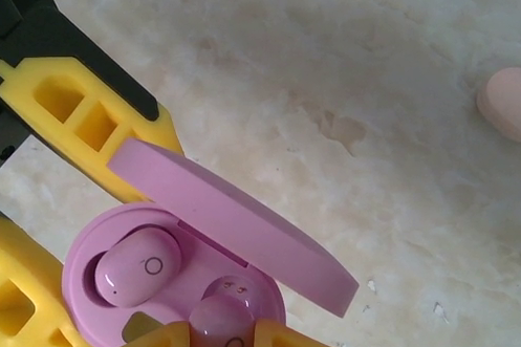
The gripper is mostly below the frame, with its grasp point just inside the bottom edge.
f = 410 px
What's the left-right separation from the fingertips to the seated earbud at x=136, y=263? Roughly is fine.
2 centimetres to the left
how much further does the gripper need to advance to be level with the seated earbud at x=136, y=263
Roughly is fine.
Approx. 1 centimetre
Is it an upward or downward move in the gripper's image to point at the seated earbud at x=136, y=263?
Up
What is the Euclidean distance from the gripper fingertips to the pinched earbud at x=222, y=337? Roughly is fine.
Approx. 1 centimetre
